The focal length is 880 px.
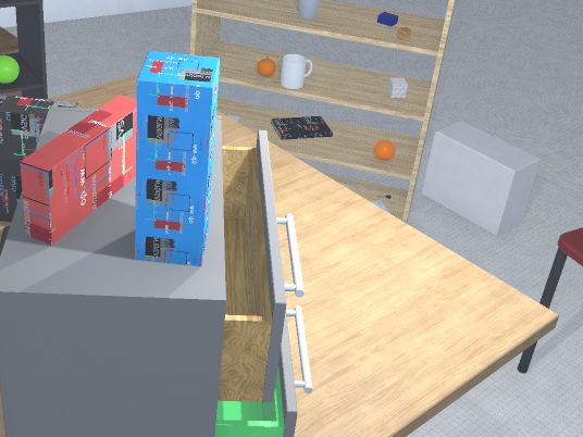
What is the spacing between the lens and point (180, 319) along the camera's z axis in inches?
34.08

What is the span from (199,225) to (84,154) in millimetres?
148

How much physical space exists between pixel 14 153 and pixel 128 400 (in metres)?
0.615

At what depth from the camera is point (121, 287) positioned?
85.6 cm

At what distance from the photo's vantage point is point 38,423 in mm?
932

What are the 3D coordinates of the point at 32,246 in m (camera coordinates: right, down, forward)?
(-0.268, 0.029, 0.895)

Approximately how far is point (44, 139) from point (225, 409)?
0.419 m

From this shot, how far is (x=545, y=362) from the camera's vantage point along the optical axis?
2.594 m

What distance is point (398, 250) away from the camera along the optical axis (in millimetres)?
1517

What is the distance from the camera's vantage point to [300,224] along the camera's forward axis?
5.089 feet

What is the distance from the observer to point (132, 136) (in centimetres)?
98.9

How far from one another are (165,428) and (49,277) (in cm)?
22.0

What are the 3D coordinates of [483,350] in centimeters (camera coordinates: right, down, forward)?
(28.5, 19.6, 132.3)

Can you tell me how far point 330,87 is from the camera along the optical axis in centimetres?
292.3

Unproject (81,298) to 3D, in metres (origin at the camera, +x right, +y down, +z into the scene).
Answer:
(-0.204, 0.078, 0.842)

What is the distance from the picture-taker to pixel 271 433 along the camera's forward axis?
0.989 m
